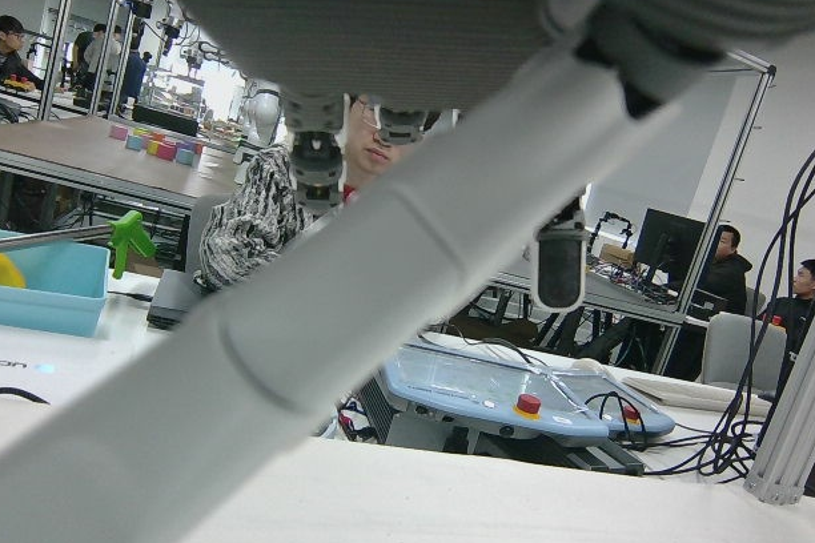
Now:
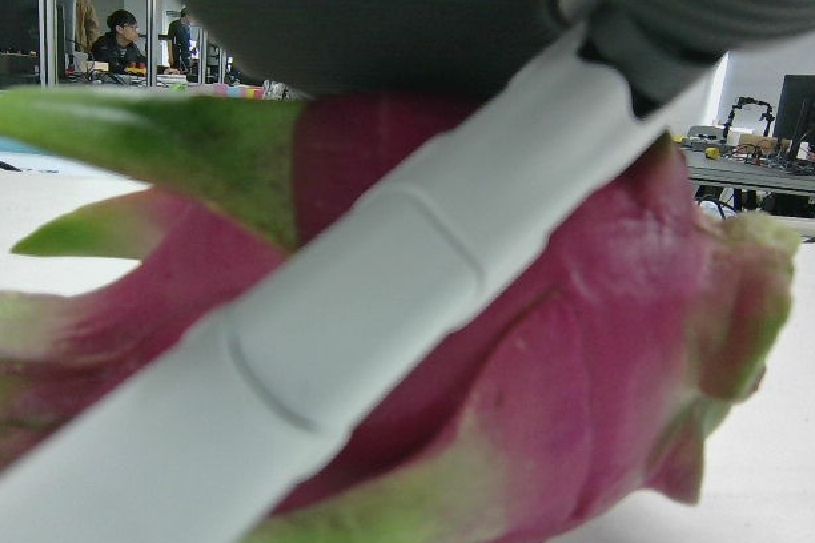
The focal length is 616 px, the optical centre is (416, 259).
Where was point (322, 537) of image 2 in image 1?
out of view
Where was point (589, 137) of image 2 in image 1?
moved
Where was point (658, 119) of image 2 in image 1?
on the gripper
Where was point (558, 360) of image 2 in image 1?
out of view
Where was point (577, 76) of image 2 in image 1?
moved
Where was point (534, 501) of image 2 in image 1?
out of view
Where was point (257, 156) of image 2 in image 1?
out of view
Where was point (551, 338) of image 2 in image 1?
out of view
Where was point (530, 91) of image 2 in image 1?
moved
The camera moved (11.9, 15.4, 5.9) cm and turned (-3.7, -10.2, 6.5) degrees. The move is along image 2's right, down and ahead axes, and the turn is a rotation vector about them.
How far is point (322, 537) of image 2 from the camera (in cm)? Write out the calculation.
Same point in image 1: out of view, so can't triangulate
Depth by eye ≈ 8.1 cm
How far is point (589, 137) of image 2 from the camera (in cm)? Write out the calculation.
Same point in image 1: it moved, so can't triangulate
Depth by eye ≈ 6.9 cm
